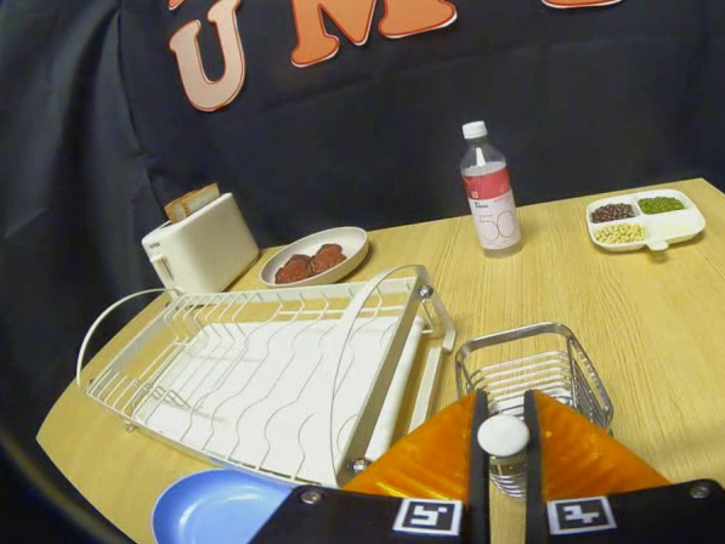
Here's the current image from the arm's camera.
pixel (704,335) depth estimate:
0.218 meters
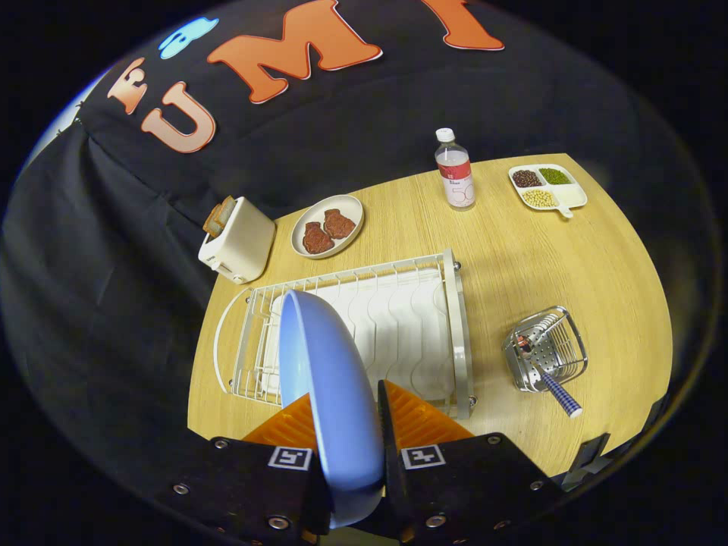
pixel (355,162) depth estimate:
0.611 meters
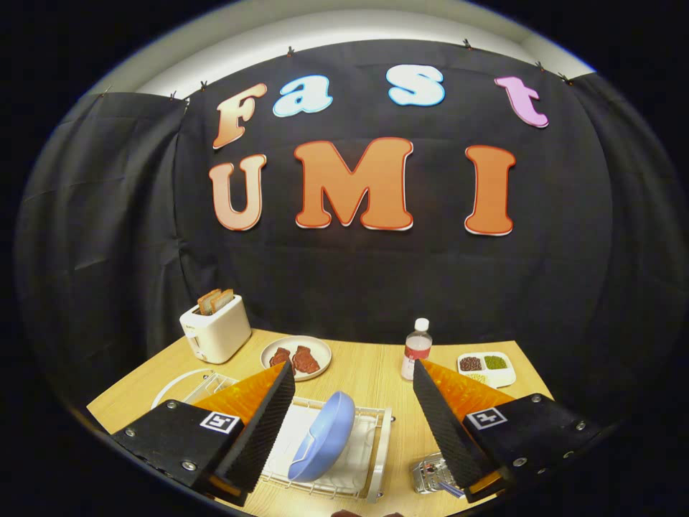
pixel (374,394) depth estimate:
0.419 meters
